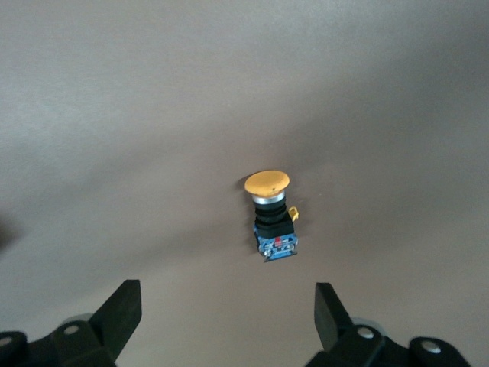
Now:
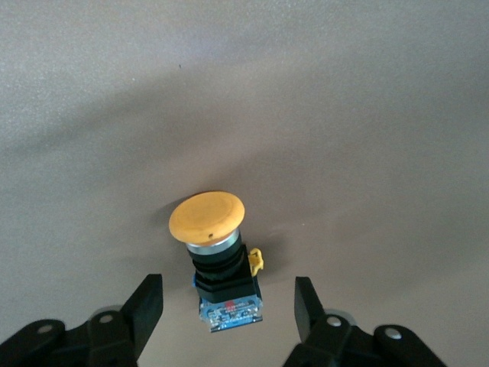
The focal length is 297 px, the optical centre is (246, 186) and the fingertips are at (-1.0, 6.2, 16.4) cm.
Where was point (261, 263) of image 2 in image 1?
[297, 214]
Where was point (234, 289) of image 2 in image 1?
[281, 228]
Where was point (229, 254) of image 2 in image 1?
[279, 205]
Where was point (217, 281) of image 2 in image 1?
[271, 223]
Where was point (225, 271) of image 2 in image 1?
[276, 216]
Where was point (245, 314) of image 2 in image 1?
[287, 248]
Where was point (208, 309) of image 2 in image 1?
[265, 243]
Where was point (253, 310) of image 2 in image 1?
[291, 245]
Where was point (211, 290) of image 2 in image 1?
[267, 229]
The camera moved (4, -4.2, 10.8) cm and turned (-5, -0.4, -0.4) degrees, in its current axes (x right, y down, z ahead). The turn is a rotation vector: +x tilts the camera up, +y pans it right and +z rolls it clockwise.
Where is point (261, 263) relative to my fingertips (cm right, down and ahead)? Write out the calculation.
In image 1: (297, 214)
Lens distortion: small
Corrected for the turn = (297, 214) rotated by (5, 0.4, 0.4) degrees = (299, 188)
Disparity in y = 188 - 263 = -75 px
Pixels from centre = 188 - 186 = 2 px
Depth = (focal length * move down - pixels from centre * move ahead) / disparity = (297 * (-4.2) - 2 * 10.8) / (-75) = (-1247.4 - 21.6) / (-75) = -1269 / (-75) = 16.9 cm
Right of the camera = (x - centre x) * depth / focal length = (261 - 246) * 16.9 / 297 = 0.9 cm
Down from the camera = (y - centre y) * depth / focal length = (263 - 186) * 16.9 / 297 = 4.4 cm
Offset = (right, down, depth) - fingertips = (0.9, 4.4, 16.9) - (-1.0, 6.2, 16.4) = (1.9, -1.8, 0.5) cm
Between the fingers? maybe
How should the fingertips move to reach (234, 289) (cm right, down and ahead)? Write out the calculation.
In image 1: (281, 228)
Lens distortion: small
Corrected for the turn = (281, 228) rotated by (5, 0.4, 0.4) degrees = (283, 202)
Disparity in y = 202 - 289 = -87 px
Pixels from centre = 202 - 186 = 16 px
Depth = (focal length * move down - pixels from centre * move ahead) / disparity = (297 * (-4.2) - 16 * 10.8) / (-87) = (-1247.4 - 172.8) / (-87) = -1420.2 / (-87) = 16.3 cm
Right of the camera = (x - centre x) * depth / focal length = (234 - 246) * 16.3 / 297 = -0.7 cm
Down from the camera = (y - centre y) * depth / focal length = (289 - 186) * 16.3 / 297 = 5.7 cm
Offset = (right, down, depth) - fingertips = (-0.7, 5.7, 16.3) - (-1.0, 6.2, 16.4) = (0.3, -0.5, -0.1) cm
Between the fingers? yes
